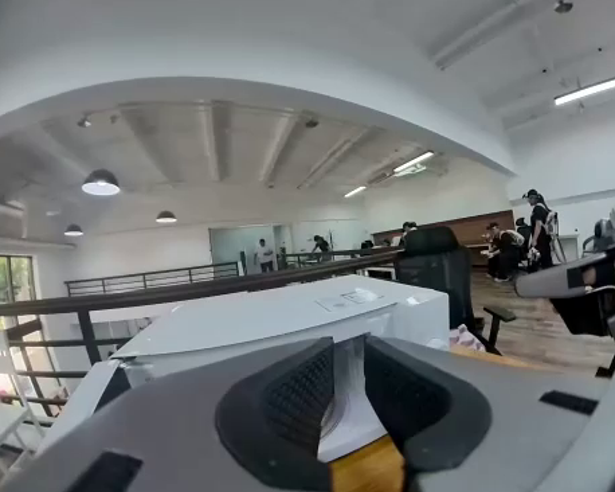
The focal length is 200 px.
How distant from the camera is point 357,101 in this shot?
1.30m

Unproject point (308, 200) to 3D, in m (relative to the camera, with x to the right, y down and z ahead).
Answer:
(0.000, -1.228, 5.480)

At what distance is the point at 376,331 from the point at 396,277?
107.3 centimetres

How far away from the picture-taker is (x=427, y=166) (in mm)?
3849

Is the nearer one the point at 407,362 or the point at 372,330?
the point at 407,362

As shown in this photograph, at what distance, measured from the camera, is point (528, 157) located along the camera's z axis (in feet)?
7.84

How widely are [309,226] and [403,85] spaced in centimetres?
405.2

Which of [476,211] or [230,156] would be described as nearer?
[476,211]

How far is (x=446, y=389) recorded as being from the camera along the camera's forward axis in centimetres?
4.9

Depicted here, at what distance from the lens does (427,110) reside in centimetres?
162.7

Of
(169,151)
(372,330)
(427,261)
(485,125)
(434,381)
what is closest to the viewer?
(434,381)

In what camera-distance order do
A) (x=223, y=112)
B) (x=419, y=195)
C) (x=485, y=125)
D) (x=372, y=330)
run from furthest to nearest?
(x=419, y=195)
(x=223, y=112)
(x=485, y=125)
(x=372, y=330)

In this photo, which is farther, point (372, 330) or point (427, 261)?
point (427, 261)

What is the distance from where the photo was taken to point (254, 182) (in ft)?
16.92

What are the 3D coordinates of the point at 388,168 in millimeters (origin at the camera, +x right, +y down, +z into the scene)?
(1856, -1829, 4278)

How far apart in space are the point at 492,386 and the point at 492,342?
49.64 inches

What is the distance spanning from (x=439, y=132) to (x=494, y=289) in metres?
2.62

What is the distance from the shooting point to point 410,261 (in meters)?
1.16

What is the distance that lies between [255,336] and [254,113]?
3.92 m

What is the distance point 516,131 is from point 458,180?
5.804 feet

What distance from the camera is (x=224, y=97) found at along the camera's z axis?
1.12 meters

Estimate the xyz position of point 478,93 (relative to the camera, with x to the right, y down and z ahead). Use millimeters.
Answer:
(2753, -2619, 2113)

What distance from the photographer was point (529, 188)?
8.078 feet
